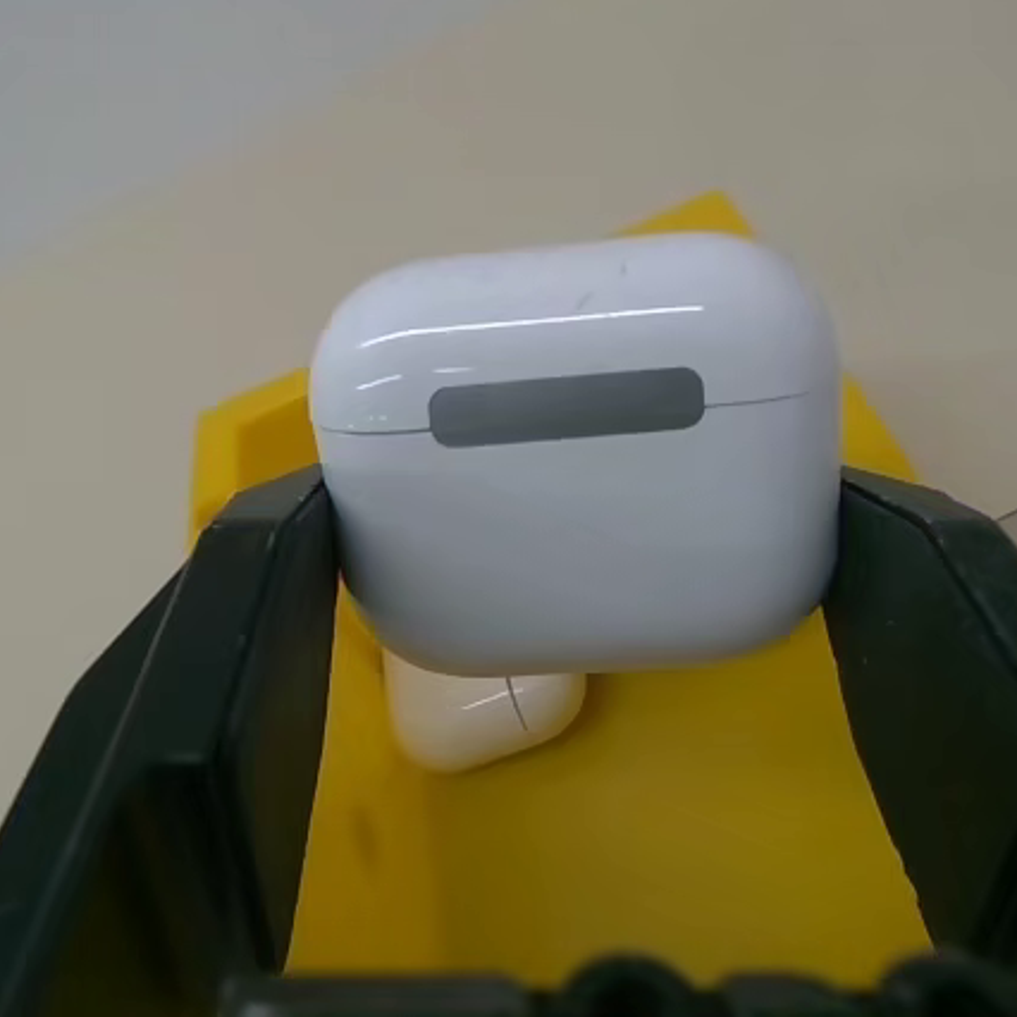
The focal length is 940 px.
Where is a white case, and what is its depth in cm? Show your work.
Location: (576, 454)
Edges: (338, 517), (839, 417)
Size in the image = √((839 - 338)² + (517 - 417)²) = 511 px
Actual size ≈ 4.7 cm
Depth = focal length × actual size / size in the image = 940 × 4.7 / 511 = 8.6 cm
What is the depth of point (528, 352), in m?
0.083
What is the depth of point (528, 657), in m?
0.091
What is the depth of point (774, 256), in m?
0.086
